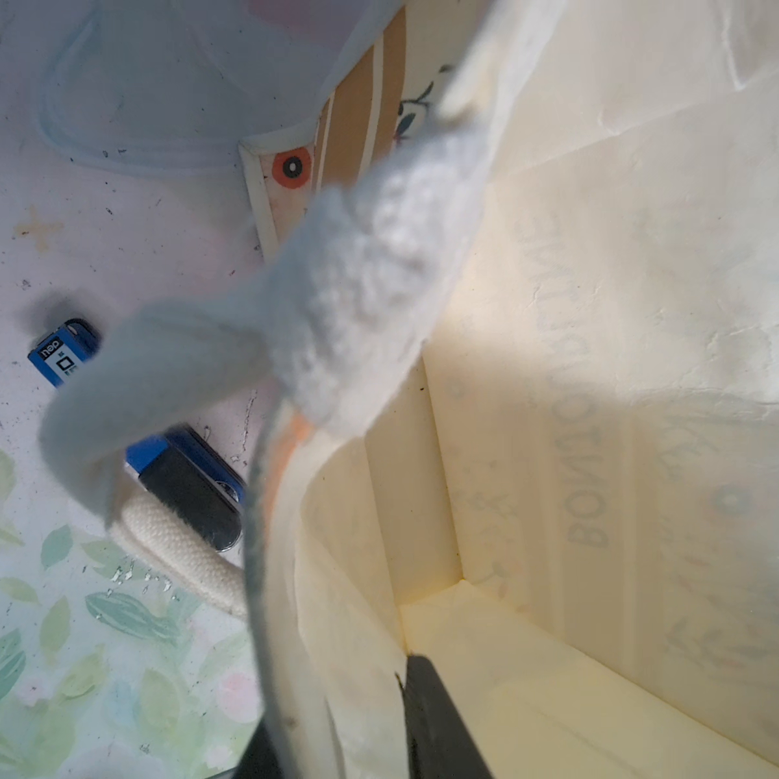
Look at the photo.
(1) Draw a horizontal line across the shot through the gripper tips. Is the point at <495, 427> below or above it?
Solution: above
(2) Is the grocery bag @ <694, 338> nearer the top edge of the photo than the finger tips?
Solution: yes
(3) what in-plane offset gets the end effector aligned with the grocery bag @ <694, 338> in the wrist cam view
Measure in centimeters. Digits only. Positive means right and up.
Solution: +15.0, +2.9
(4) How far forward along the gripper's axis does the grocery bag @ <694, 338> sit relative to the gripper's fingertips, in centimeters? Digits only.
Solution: 12.2
